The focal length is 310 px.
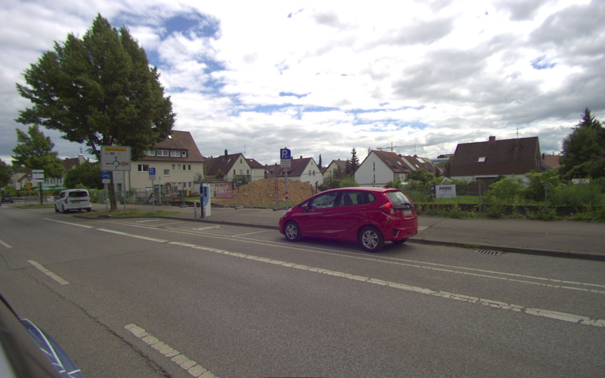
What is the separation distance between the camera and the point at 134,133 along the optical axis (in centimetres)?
2042

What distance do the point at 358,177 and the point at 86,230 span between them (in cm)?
6656

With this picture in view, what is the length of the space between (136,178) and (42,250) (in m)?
48.0

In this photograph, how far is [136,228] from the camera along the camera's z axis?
1287cm

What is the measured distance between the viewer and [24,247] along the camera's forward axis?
29.2 feet

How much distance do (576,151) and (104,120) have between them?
85.8m

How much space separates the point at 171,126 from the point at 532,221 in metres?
23.7

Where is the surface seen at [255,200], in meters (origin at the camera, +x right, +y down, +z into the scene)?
(-4.71, 1.39, 34.94)

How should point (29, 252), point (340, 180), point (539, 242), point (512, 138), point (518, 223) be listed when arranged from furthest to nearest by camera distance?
point (340, 180), point (512, 138), point (518, 223), point (29, 252), point (539, 242)

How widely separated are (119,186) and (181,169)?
410 inches

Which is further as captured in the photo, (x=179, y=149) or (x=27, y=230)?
(x=179, y=149)

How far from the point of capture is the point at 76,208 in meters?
24.3

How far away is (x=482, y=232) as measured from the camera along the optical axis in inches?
342

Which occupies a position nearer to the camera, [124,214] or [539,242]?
[539,242]

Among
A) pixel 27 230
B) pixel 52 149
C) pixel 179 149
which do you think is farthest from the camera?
pixel 179 149

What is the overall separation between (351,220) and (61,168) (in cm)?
4276

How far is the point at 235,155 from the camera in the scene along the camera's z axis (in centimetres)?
7032

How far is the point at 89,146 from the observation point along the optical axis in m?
21.1

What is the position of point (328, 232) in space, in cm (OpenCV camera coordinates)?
(79, 112, 814)

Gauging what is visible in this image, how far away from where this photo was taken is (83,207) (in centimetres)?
2460

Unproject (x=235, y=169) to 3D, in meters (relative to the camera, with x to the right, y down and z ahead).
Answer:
(-13.52, -3.80, 68.50)

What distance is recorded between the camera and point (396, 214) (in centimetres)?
721

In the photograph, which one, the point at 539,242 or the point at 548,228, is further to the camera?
the point at 548,228
